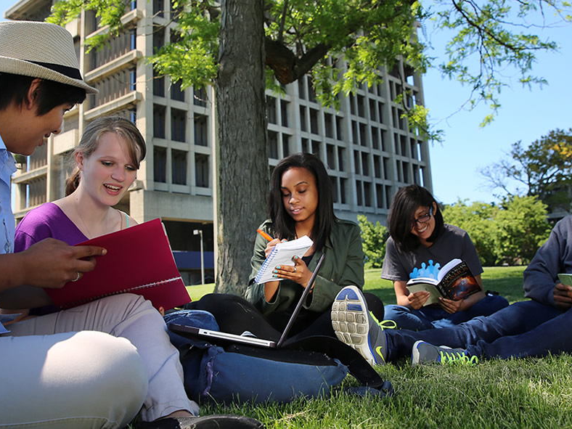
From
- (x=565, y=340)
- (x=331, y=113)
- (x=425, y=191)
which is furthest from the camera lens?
(x=331, y=113)

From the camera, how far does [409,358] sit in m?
2.74

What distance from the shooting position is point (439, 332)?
293 cm

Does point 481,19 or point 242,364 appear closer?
point 242,364

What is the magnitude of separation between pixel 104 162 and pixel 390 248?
224cm

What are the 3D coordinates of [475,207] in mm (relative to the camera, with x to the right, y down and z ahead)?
(8417, -324, 23256)

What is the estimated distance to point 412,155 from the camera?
43560 mm

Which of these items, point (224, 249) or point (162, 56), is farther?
point (162, 56)

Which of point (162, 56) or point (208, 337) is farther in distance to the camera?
point (162, 56)

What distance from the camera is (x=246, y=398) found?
1.97 meters

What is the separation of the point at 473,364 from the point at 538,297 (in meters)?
0.91

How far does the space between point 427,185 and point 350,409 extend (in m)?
45.7

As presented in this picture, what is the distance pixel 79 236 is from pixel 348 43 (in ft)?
21.0

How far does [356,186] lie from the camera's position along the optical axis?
38.0 metres

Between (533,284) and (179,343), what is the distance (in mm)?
2278

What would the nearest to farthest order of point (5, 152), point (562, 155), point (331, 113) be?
1. point (5, 152)
2. point (562, 155)
3. point (331, 113)

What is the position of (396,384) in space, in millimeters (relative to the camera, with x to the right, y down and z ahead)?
(455, 699, 2153)

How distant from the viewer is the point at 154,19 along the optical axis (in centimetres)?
2643

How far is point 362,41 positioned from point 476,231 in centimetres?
1458

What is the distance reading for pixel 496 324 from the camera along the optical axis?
3020 mm

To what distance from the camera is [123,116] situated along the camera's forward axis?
112 inches

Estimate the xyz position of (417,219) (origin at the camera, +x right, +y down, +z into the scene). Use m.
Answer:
(0.96, 0.04, 3.83)

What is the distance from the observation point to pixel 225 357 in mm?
2027
